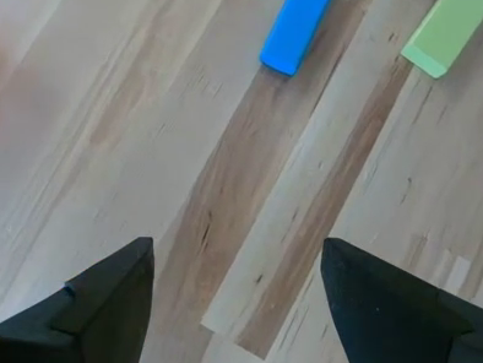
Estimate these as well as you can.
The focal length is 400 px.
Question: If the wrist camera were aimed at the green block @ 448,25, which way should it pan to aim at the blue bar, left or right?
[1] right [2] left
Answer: [2] left

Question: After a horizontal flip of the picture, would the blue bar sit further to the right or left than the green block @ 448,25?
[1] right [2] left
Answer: [1] right

